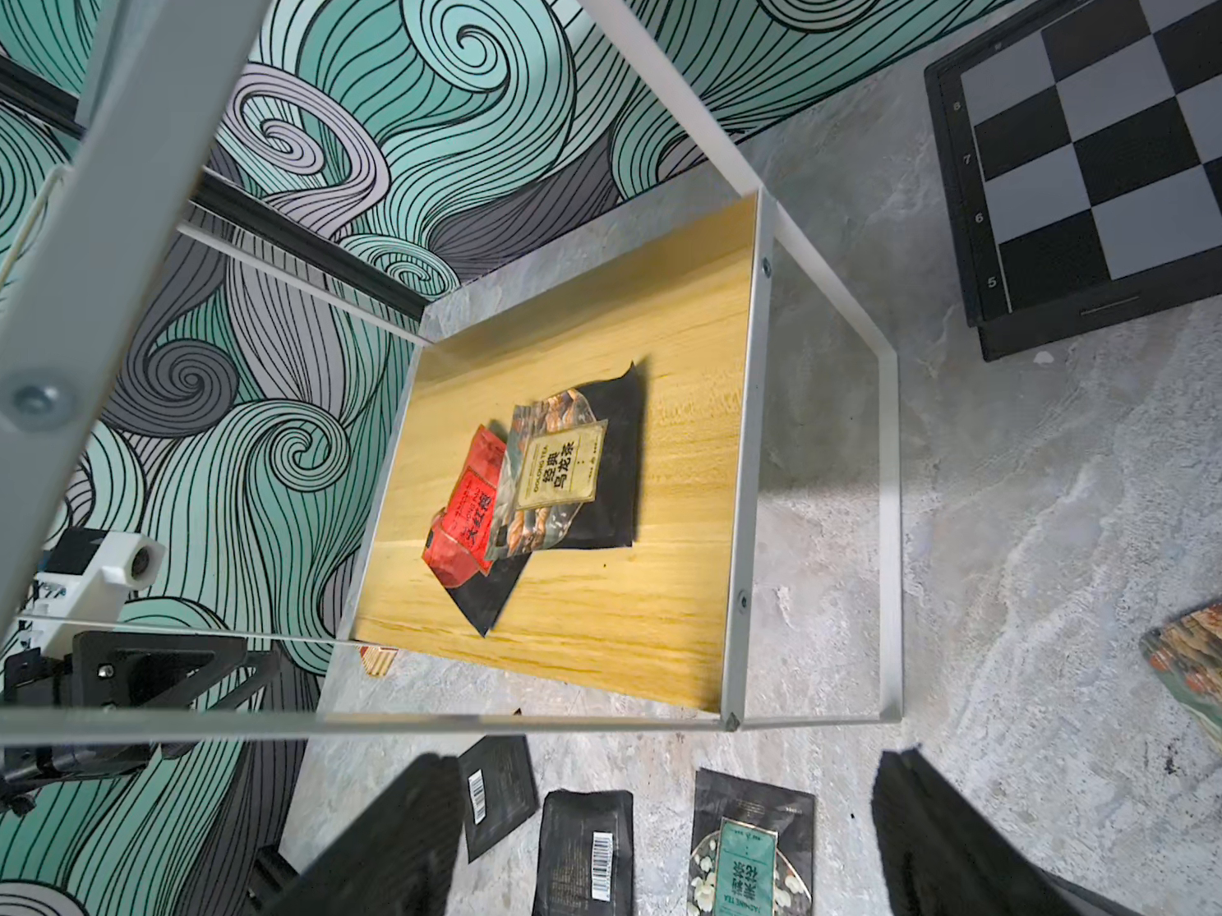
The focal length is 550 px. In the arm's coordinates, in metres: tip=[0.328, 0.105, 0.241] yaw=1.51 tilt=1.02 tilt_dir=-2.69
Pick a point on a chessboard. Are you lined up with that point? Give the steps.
Chessboard: at (1187, 131)
Going straight down, the gripper lands at: (965, 730)
Error right in the picture: about 0.138 m
Error up in the picture: about 0.234 m
Picture right, in the arm's axes = (cos(yaw), sin(yaw)) = (cos(1.51), sin(1.51)) = (0.061, 0.998)
Picture up, in the arm's axes = (-sin(yaw), cos(yaw)) = (-0.998, 0.061)
Move = error right * picture right + error up * picture up = 0.138 * (0.061, 0.998) + 0.234 * (-0.998, 0.061) = (-0.225, 0.152) m
New position = tip + move = (0.328, 0.105) + (-0.225, 0.152) = (0.103, 0.257) m
Distance to move = sqrt((-0.225)^2 + 0.152^2) = 0.272 m
Lined up (within 0.02 m)? 0.272 >= 0.02, so no
